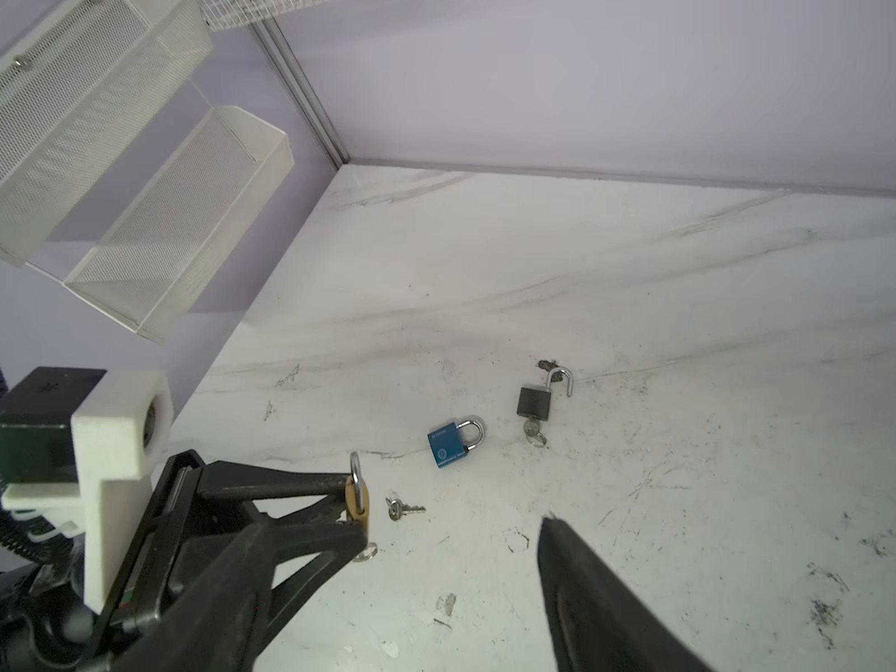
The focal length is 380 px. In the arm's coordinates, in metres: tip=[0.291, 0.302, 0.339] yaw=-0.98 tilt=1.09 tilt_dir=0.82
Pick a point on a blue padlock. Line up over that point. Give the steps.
Blue padlock: pixel (450, 449)
Spot straight below the gripper: (535, 572)
Offset right in the picture ≈ -0.068 m
Offset up in the picture ≈ 0.108 m
Picture right, in the arm's axes = (cos(yaw), sin(yaw)) = (cos(-0.98), sin(-0.98)) = (0.557, -0.830)
Picture up, in the arm's axes = (-sin(yaw), cos(yaw)) = (0.830, 0.557)
Move = offset right × picture right + offset up × picture up = -0.068 × (0.557, -0.830) + 0.108 × (0.830, 0.557) = (0.052, 0.117) m
Target = tip + move = (0.291, 0.302) + (0.052, 0.117) = (0.343, 0.419) m
Length of the move = √(0.052² + 0.117²) = 0.128 m
Lined up before the move (within 0.02 m)? 0.128 ≥ 0.02, so no
